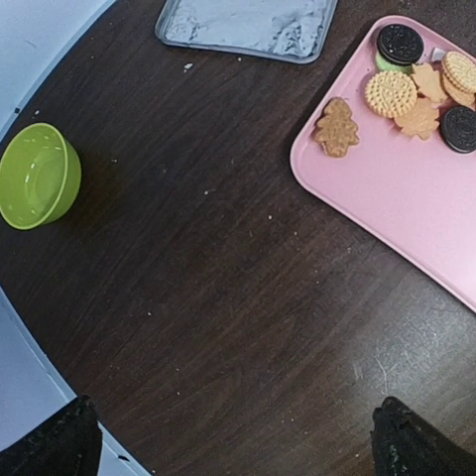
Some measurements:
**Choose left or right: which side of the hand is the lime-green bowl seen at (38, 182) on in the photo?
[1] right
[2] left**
[2]

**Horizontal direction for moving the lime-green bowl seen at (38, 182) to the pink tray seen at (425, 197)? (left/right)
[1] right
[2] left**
[1]

